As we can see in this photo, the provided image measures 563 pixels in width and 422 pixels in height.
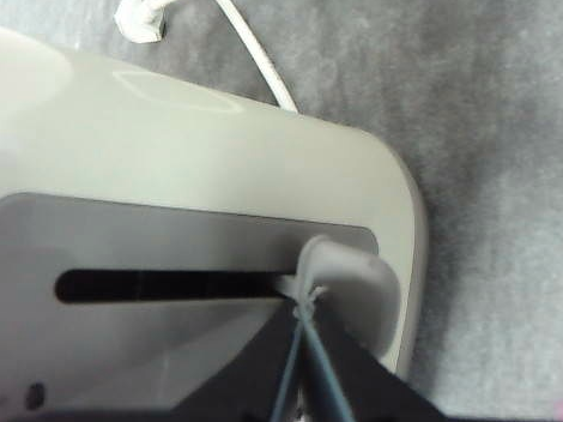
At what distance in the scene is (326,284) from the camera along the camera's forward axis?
5.37 inches

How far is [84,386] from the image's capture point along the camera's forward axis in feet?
0.368

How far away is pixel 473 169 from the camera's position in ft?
0.636

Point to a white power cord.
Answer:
(243,28)

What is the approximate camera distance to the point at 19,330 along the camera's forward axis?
0.103 meters

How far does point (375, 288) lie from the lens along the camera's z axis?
13.8cm

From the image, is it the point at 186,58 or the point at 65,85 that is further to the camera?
the point at 186,58

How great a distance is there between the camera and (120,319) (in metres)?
0.114

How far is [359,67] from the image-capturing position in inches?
9.48

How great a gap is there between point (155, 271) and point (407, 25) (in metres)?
0.157

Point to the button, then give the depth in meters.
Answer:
(343, 269), 0.137 meters

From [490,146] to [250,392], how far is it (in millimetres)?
140

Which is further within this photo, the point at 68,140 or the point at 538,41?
the point at 538,41

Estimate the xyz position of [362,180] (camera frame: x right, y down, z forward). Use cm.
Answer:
(2.5, -1.0, 16.8)

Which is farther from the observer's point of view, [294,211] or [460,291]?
[460,291]

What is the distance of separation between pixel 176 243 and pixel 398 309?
0.064 metres

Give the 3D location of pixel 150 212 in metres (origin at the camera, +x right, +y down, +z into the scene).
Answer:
(-0.028, 0.000, 0.117)

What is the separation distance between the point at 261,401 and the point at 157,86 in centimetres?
8.3

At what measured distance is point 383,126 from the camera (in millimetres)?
227
